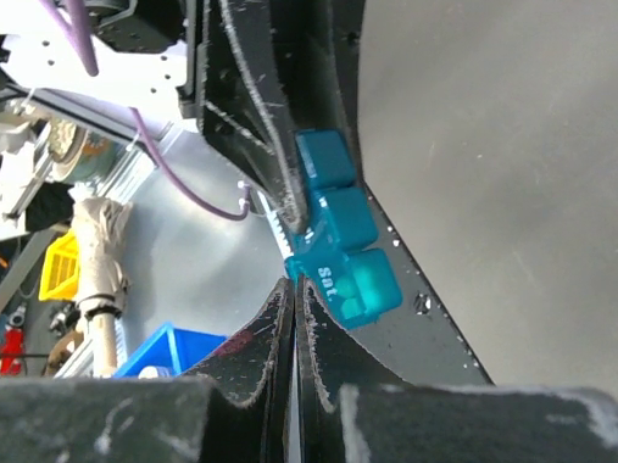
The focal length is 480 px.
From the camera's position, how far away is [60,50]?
426 millimetres

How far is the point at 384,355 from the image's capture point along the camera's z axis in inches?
16.92

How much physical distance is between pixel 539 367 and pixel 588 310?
53 millimetres

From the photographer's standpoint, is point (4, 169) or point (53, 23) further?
point (4, 169)

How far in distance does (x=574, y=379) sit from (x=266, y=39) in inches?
11.85

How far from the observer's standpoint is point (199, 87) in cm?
22.8

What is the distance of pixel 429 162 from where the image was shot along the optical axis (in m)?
0.457

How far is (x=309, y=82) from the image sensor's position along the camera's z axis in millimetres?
234

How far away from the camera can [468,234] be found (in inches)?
16.17

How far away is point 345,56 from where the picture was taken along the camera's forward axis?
21.6 cm

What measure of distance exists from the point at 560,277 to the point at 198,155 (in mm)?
566

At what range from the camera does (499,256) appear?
1.270 ft

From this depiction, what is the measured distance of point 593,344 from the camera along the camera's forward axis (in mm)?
326

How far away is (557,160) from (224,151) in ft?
0.901

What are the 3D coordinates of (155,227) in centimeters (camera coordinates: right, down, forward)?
(-25.3, -0.7, 78.6)

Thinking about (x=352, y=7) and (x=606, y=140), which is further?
(x=606, y=140)

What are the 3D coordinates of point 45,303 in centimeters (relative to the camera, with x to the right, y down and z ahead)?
(-178.5, 49.1, 322.2)

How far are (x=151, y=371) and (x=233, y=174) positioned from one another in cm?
29.4

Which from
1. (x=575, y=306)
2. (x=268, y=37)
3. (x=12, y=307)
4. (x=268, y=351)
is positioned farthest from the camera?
(x=12, y=307)

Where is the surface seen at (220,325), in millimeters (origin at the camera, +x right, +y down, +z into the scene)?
(-112, 118, 602)

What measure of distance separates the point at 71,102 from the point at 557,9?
2.249 ft

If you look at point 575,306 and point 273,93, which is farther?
point 575,306

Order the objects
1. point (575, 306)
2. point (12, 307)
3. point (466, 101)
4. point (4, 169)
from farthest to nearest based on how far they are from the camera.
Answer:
1. point (12, 307)
2. point (4, 169)
3. point (466, 101)
4. point (575, 306)
